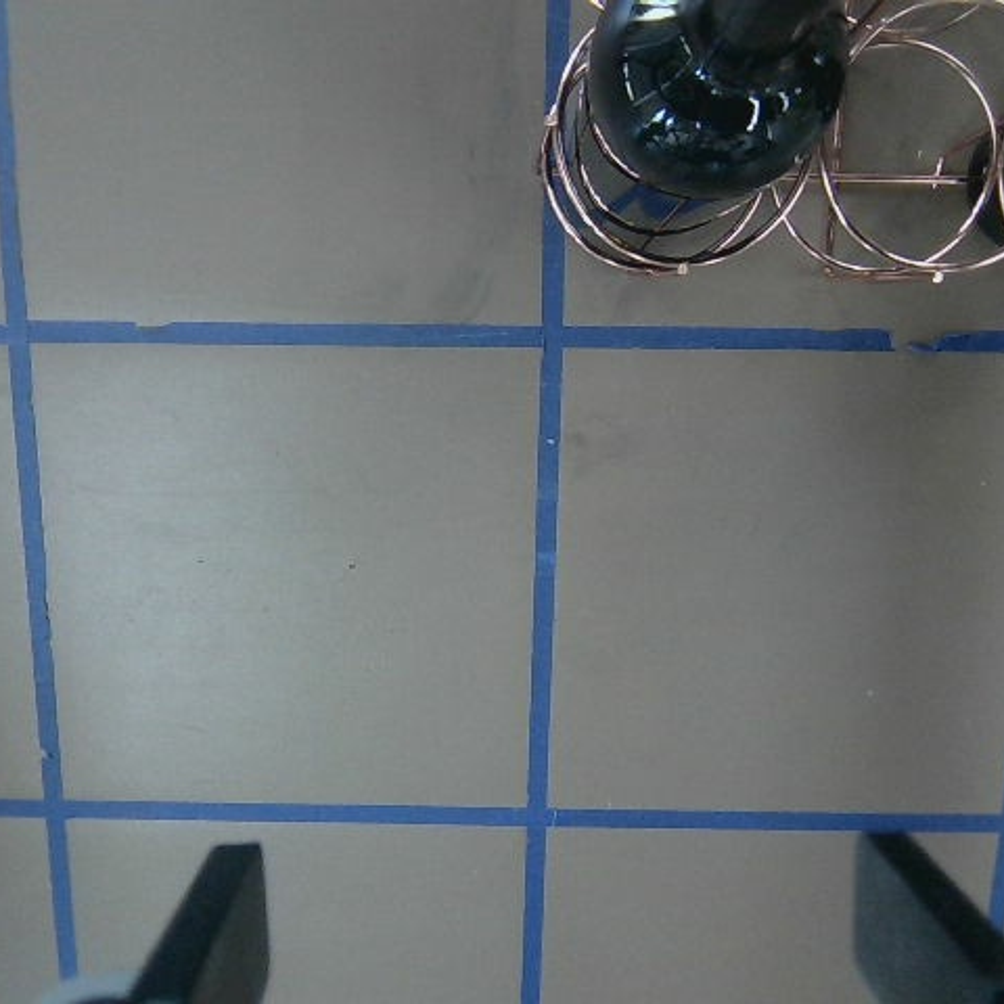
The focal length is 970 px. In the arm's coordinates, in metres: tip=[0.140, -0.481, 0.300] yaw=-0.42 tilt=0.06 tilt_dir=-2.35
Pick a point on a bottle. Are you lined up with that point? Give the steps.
Bottle: pixel (712, 93)
Where the gripper would land: (521, 533)
Error right in the picture ≈ 0.047 m
Error up in the picture ≈ 0.149 m
Picture right, in the arm's axes = (cos(yaw), sin(yaw)) = (cos(-0.42), sin(-0.42)) = (0.913, -0.408)
Picture up, in the arm's axes = (-sin(yaw), cos(yaw)) = (0.408, 0.913)
Move = error right * picture right + error up * picture up = 0.047 * (0.913, -0.408) + 0.149 * (0.408, 0.913) = (0.104, 0.117) m
New position = tip + move = (0.140, -0.481) + (0.104, 0.117) = (0.244, -0.364) m
Length of the move = sqrt(0.104^2 + 0.117^2) = 0.157 m
Lined up (within 0.02 m)? 0.157 >= 0.02, so no
